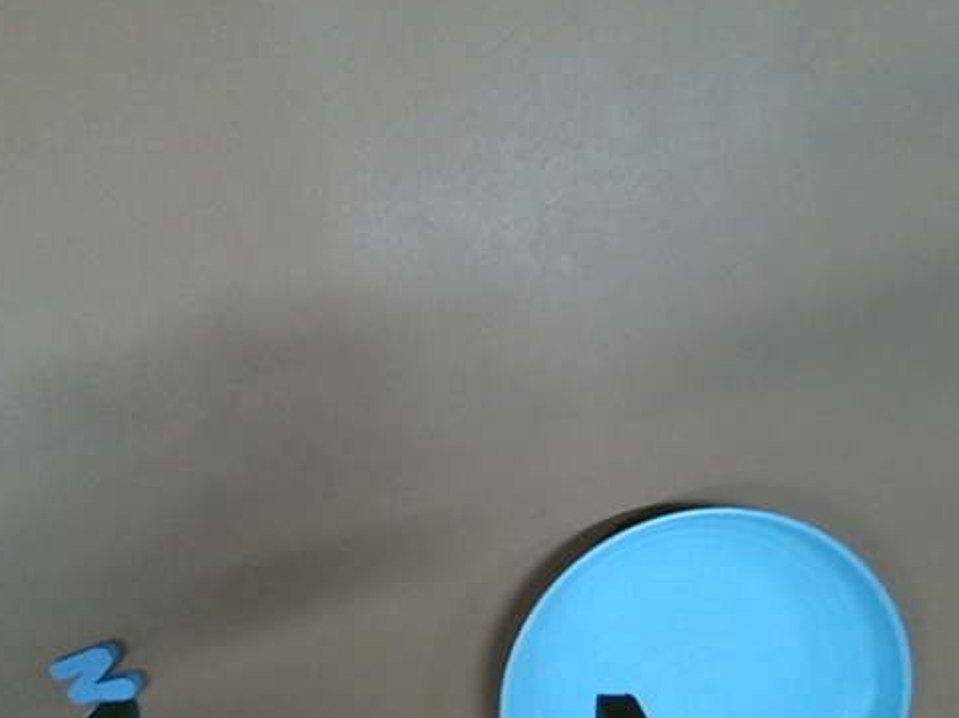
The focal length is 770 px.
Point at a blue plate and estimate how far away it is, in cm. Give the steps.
Position in the image: (757, 641)
Opposite edges: (502, 707), (908, 657)
Apparent span = √((908 - 502)² + (707 - 657)²) = 409 px
Actual span ≈ 19.6 cm
Distance = focal length × actual span / apparent span = 770 × 19.6 / 409 = 36.9 cm
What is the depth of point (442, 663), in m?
0.39
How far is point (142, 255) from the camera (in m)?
0.35
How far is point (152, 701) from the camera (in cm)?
38.8
